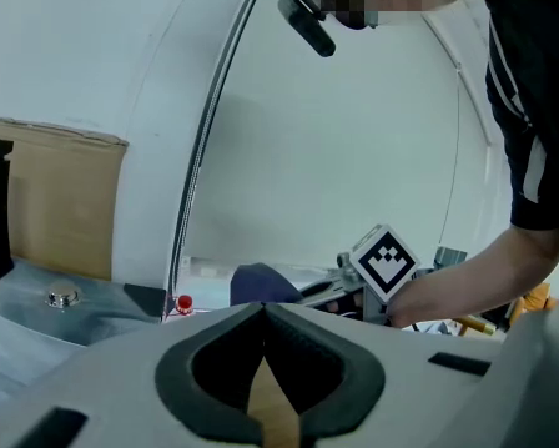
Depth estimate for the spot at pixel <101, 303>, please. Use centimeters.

Close to 16.3 cm.

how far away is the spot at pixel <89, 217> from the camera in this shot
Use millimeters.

Close to 189 mm.

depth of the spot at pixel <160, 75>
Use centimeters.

Approximately 19.9 cm.

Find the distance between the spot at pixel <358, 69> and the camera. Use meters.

Its depth is about 0.608 m.

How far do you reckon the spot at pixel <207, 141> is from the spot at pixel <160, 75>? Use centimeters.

That's roughly 24.6 cm.

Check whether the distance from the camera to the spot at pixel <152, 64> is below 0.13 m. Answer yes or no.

no

